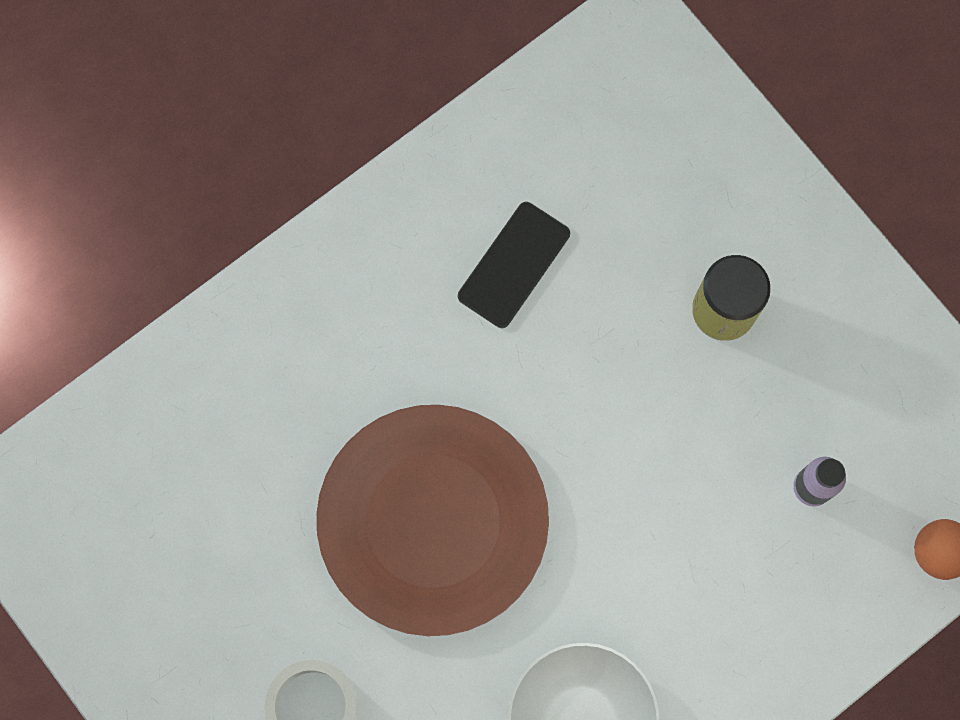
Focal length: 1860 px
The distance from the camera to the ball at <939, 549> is 6.6 feet.
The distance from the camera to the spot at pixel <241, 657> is 6.7 feet.
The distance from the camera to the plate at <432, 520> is 6.8 feet.
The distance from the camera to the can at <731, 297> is 6.6 feet.
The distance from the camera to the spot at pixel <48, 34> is 10.2 feet.
